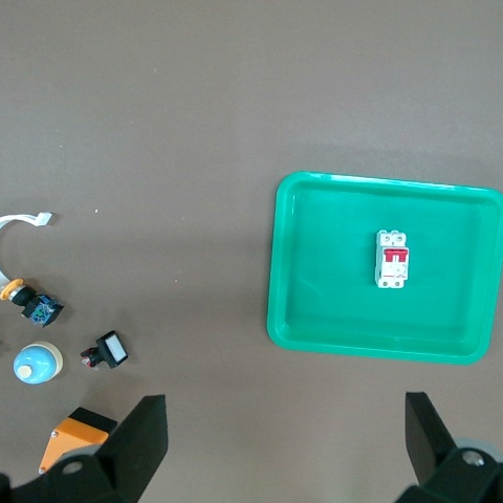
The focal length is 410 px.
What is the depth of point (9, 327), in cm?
64.1
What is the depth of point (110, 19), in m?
0.564
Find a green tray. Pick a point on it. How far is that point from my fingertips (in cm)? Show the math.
Where the fingertips would meet: pixel (286, 400), depth ≈ 16.4 cm
Green tray: pixel (327, 306), depth ≈ 62.2 cm
Ahead = object depth - fingertip depth = 62.2 - 16.4 = 45.8 cm
Right of the fingertips ≈ 3.3 cm
Down from the fingertips ≈ 2.2 cm
Straight-line distance = √(ahead² + right² + down²) = √(45.8² + 3.3² + 2.2²) = 46.0 cm
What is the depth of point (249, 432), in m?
0.658
